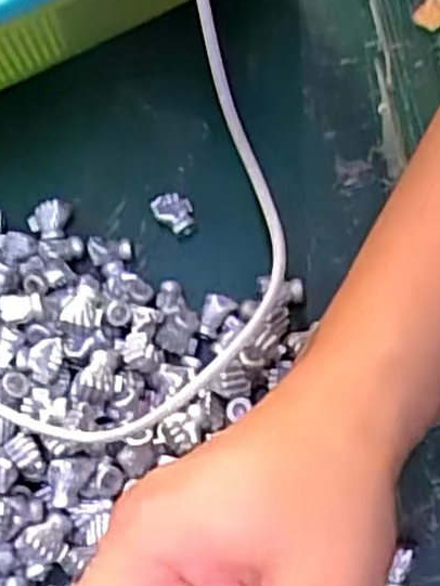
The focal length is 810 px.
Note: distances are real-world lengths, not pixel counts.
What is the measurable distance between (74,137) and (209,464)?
0.21 metres

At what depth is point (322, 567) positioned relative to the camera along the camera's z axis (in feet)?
0.64

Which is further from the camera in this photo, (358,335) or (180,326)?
(180,326)

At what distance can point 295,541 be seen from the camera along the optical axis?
0.20 m

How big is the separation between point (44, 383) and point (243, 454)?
0.11 m

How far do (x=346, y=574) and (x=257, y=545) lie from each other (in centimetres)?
2.3

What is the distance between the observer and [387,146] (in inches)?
13.53

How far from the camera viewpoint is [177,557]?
19.6 centimetres

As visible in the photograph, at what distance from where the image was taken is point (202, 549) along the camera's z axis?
196 millimetres

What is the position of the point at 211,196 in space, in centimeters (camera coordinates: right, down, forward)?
(-0.4, -4.0, 33.7)

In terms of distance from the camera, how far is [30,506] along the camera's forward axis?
0.28m

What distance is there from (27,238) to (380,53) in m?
0.17

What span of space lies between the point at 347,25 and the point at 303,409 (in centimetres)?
21.2

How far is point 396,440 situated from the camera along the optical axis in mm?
219

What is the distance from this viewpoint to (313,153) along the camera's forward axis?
343mm

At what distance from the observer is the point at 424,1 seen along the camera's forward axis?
1.213 feet

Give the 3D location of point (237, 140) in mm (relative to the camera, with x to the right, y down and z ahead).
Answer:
(5, -46, 248)

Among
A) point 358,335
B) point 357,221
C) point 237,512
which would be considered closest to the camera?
point 237,512

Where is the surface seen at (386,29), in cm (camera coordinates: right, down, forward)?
(7.3, -11.6, 36.4)

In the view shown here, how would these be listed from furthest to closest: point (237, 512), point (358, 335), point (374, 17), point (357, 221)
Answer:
point (374, 17) > point (357, 221) > point (358, 335) > point (237, 512)

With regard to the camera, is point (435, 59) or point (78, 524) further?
point (435, 59)

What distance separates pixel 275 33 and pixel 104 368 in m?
0.19
